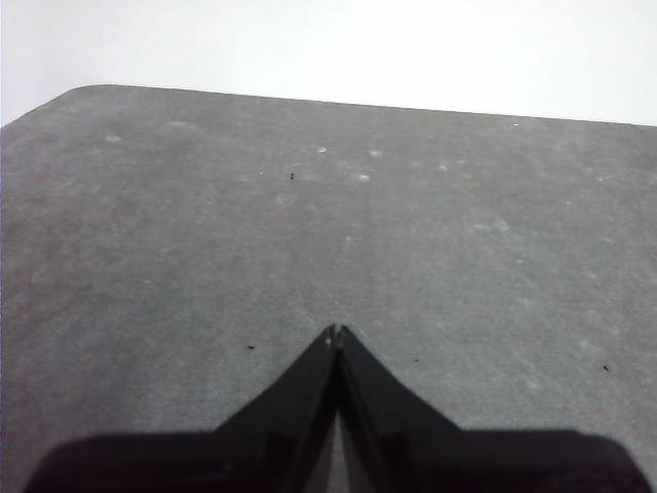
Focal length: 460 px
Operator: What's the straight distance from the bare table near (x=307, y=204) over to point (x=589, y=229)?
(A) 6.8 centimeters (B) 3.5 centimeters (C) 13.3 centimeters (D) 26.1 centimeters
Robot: D
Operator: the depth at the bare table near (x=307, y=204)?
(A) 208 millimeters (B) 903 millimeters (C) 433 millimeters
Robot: C
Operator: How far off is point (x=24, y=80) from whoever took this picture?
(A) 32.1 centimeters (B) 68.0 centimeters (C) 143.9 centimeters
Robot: B
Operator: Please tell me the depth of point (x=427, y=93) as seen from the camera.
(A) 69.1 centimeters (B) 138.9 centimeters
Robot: A
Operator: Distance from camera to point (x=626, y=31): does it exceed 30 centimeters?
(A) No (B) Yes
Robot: B
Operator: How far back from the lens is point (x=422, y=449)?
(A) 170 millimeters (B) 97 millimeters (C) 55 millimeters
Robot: C
